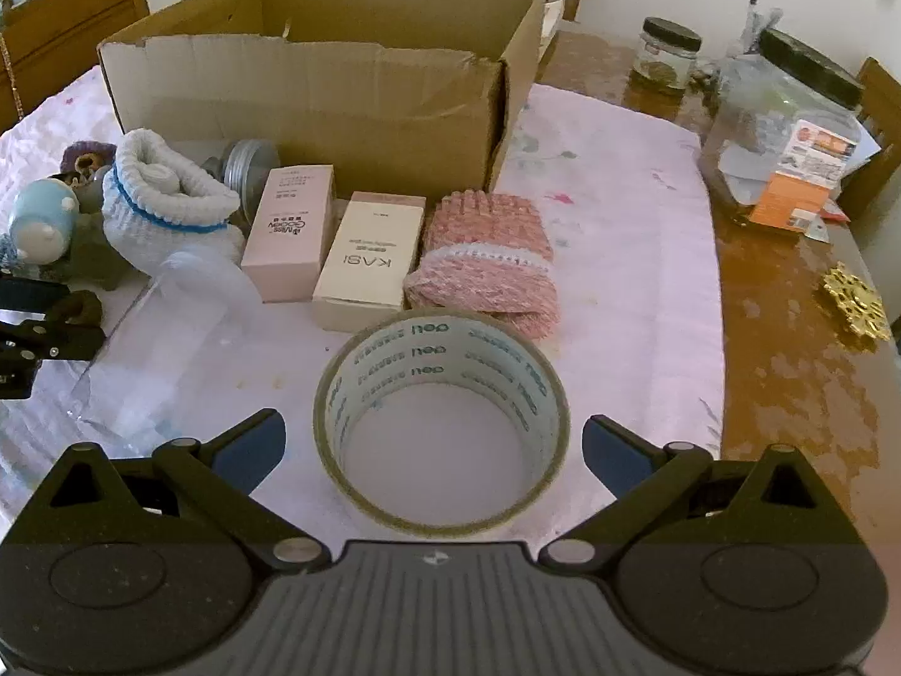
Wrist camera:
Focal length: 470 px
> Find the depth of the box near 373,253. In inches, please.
Looks like 8.5 inches.
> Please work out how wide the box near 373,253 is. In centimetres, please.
Something like 4.0 centimetres.
